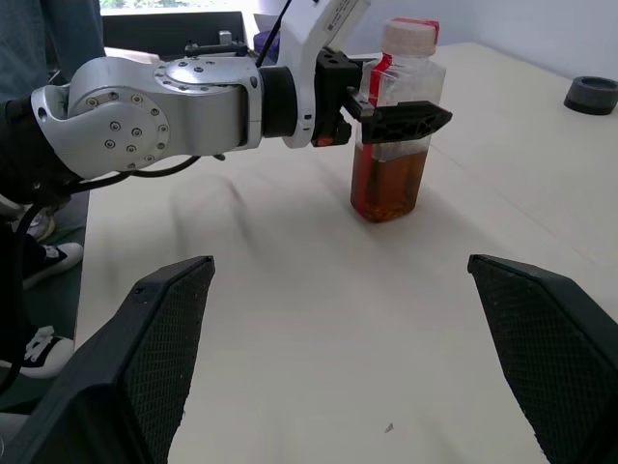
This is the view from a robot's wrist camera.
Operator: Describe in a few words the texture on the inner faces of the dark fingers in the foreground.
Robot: A fine grid-like texture
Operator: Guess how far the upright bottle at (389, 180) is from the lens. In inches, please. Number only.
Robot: 12.6
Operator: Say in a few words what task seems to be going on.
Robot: A robot arm grasping a container
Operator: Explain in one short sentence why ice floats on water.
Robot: Ice floats because it is less dense than liquid water.
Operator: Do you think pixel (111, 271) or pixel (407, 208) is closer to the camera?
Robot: pixel (111, 271)
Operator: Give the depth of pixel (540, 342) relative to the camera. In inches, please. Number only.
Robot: 2.9
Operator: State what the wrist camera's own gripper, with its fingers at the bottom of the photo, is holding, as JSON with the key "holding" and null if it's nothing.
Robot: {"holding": null}
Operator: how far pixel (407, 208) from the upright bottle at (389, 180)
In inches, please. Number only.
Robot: 1.8
